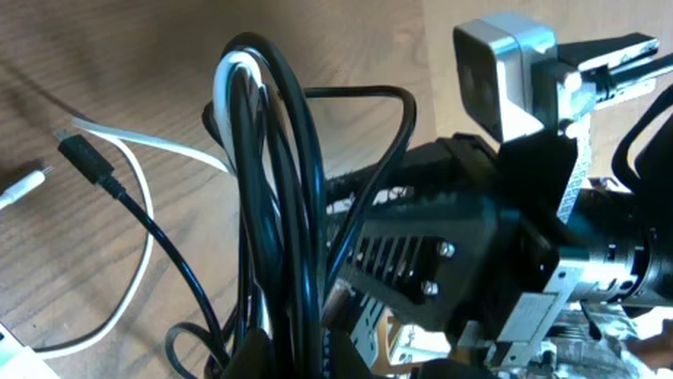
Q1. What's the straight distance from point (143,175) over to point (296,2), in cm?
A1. 23.5 cm.

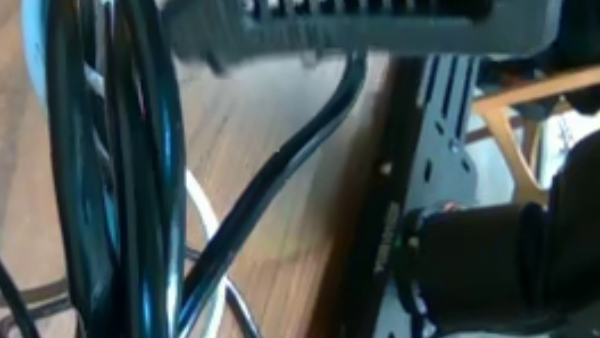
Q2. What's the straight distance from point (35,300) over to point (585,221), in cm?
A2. 22.3 cm.

